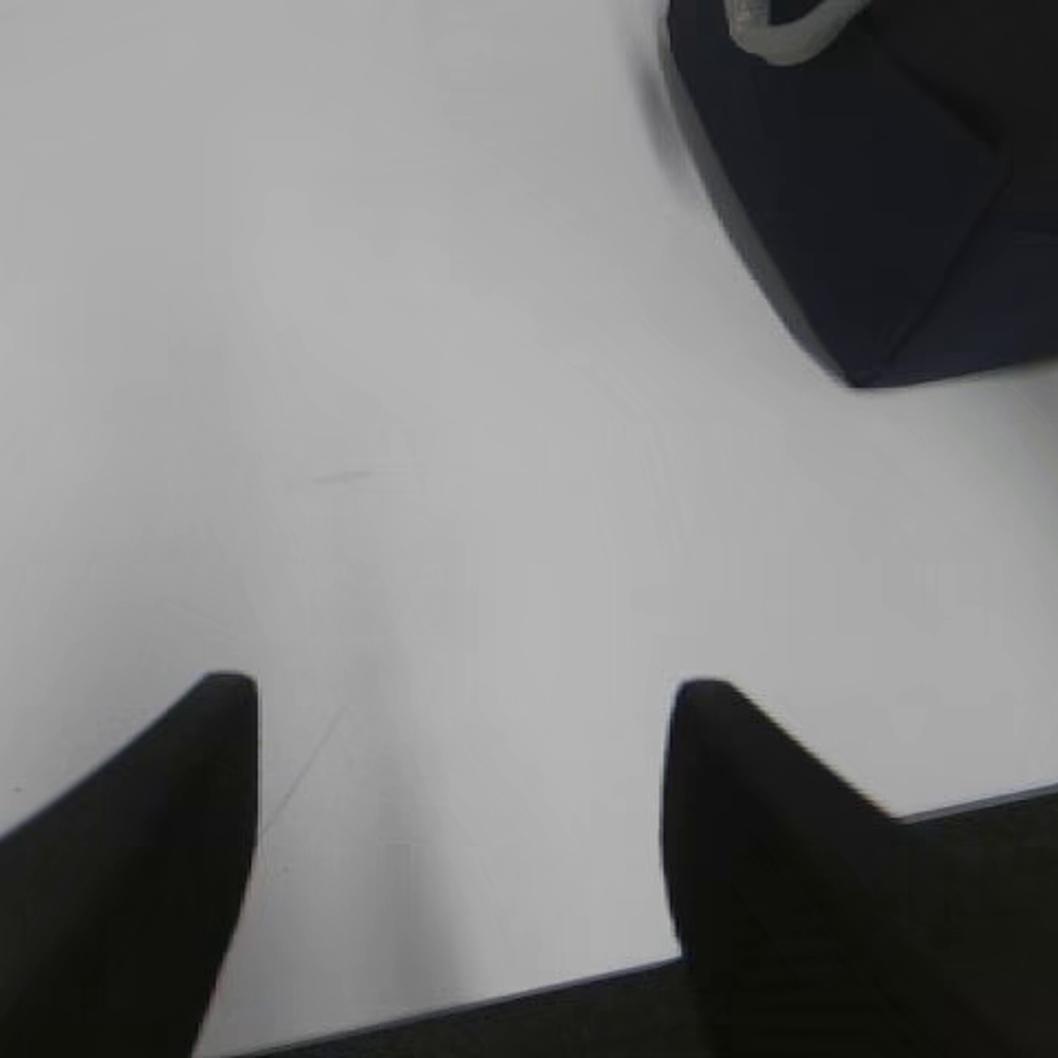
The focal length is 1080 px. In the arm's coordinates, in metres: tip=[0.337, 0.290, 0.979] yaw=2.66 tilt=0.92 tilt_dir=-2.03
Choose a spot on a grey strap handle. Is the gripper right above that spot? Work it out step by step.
Grey strap handle: pixel (794, 42)
Going straight down, the gripper lands at: (483, 1019)
Gap right in the image ~ 0.121 m
Gap up in the image ~ 0.332 m
Image right, in the arm's axes = (cos(yaw), sin(yaw)) = (cos(2.66), sin(2.66)) = (-0.886, 0.463)
Image up, in the arm's axes = (-sin(yaw), cos(yaw)) = (-0.463, -0.886)
Move = gap right * image right + gap up * image up = 0.121 * (-0.886, 0.463) + 0.332 * (-0.463, -0.886) = (-0.261, -0.238) m
Goal = tip + move = (0.337, 0.290) + (-0.261, -0.238) = (0.076, 0.052) m
Length of the move = sqrt((-0.261)**2 + (-0.238)**2) = 0.353 m
Lined up (within 0.02 m)? 0.353 >= 0.02, so no
